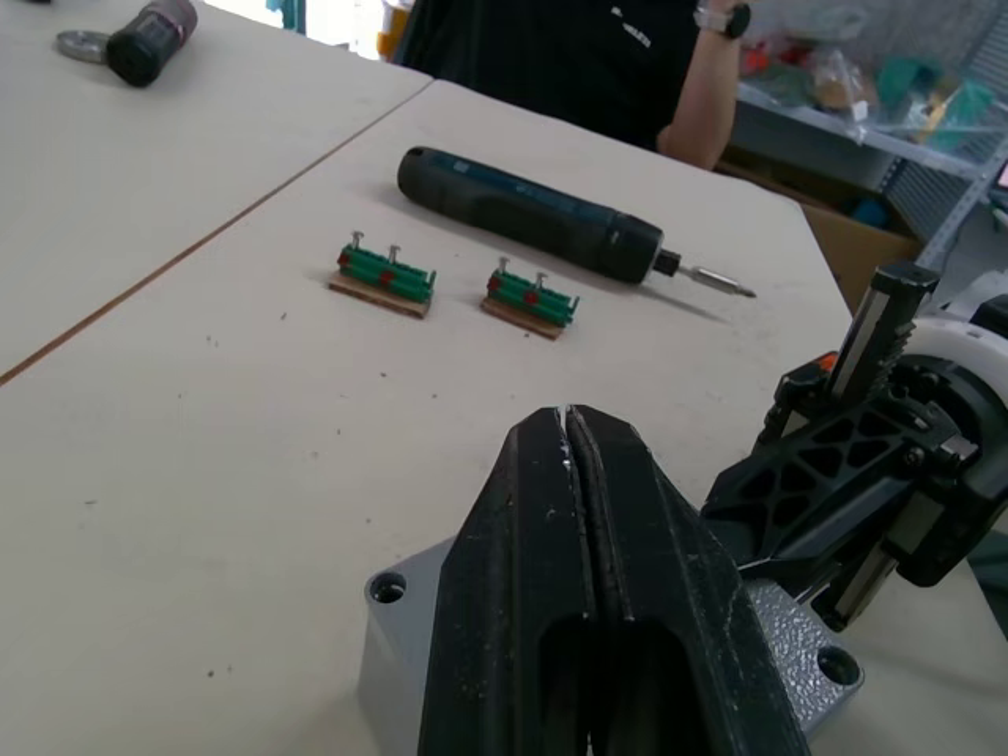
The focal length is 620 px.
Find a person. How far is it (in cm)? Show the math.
Location: (632, 63)
Edges: (407, 37), (736, 86)
Apparent size = sqrt((736 - 407)^2 + (86 - 37)^2) = 333 px
Actual size ≈ 48.7 cm
Depth = focal length * actual size / apparent size = 620 * 48.7 / 333 = 90.7 cm
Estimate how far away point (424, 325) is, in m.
0.296
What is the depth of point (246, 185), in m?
0.352
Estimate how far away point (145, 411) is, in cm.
21.3
